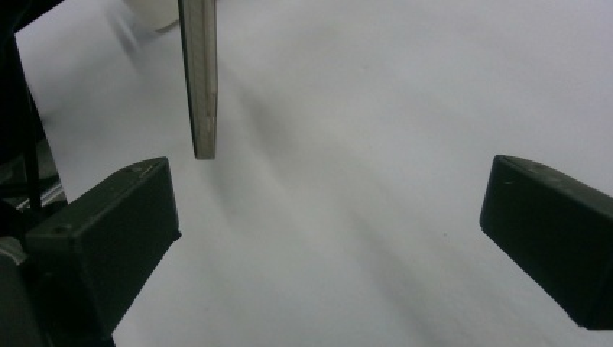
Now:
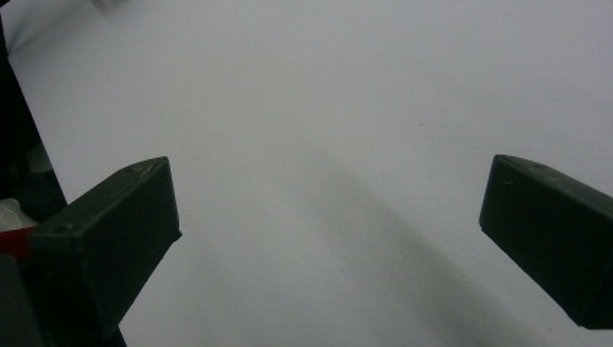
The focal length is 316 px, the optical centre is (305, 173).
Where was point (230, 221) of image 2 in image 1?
[249, 310]
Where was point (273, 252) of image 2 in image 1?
out of view
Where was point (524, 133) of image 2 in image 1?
hidden
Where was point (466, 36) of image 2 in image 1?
[493, 139]
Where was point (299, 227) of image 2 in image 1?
[318, 328]
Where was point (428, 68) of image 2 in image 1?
[454, 169]
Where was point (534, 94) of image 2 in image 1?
hidden
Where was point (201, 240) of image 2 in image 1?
[219, 326]
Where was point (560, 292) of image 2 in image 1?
on the gripper
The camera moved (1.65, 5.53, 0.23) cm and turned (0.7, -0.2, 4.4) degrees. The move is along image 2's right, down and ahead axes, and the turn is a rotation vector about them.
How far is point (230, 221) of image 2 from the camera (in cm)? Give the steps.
Match in image 1: (249, 310)
Lens distortion: small
With the camera's turn undone = (249, 310) rotated by (-0.7, 0.2, -4.4) degrees = (261, 318)
Disparity in y = 318 - 221 = 97 px
Pixels from centre = 318 - 173 = 145 px
Depth = (focal length × move down - pixels from centre × move ahead) / disparity = (316 × 5.53 - 145 × 0.23) / 97 = (1747.48 - 33.35) / 97 = 1714.13 / 97 = 17.7 cm
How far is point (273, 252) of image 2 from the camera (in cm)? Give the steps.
Match in image 1: out of view, so can't triangulate
Depth by eye ≈ 16.0 cm
